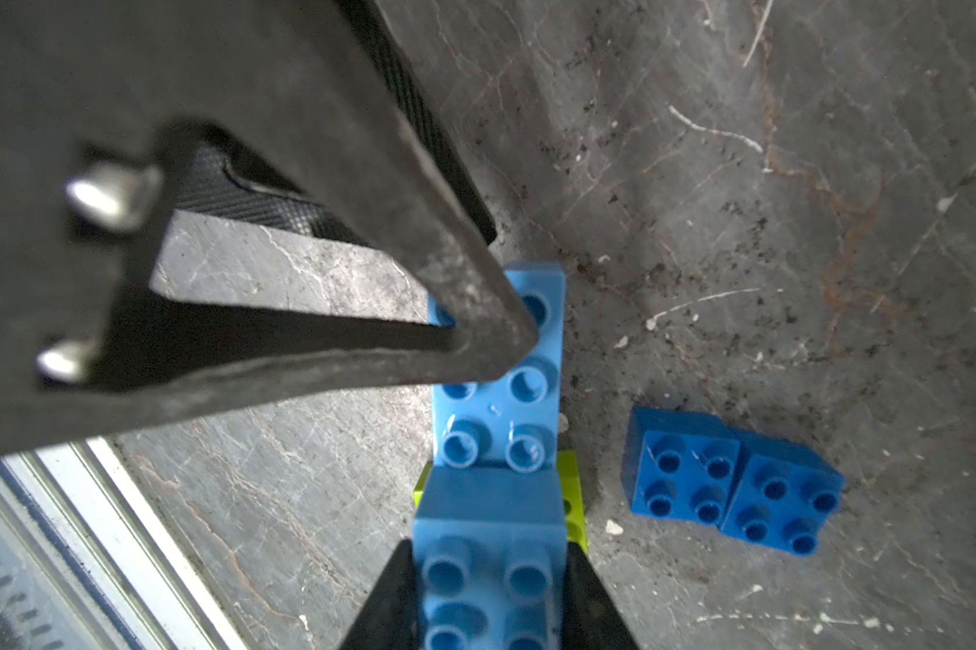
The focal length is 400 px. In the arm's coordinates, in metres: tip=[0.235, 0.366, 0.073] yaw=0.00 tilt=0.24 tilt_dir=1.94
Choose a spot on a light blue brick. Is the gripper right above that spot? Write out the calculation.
Light blue brick: at (488, 589)
Spot straight below the gripper: (499, 559)
Gap right in the picture ≈ -0.001 m
Gap up in the picture ≈ 0.004 m
Picture right, in the arm's axes = (cos(yaw), sin(yaw)) = (cos(0.00), sin(0.00)) = (1.000, 0.000)
Picture up, in the arm's axes = (-sin(yaw), cos(yaw)) = (0.000, 1.000)
Move = gap right × picture right + gap up × picture up = -0.001 × (1.000, 0.000) + 0.004 × (0.000, 1.000) = (-0.001, 0.004) m
Target = tip + move = (0.235, 0.366) + (-0.001, 0.004) = (0.234, 0.370) m
Length of the move = √((-0.001)² + 0.004²) = 0.004 m
Lined up (within 0.02 m)? 0.004 < 0.02, so yes
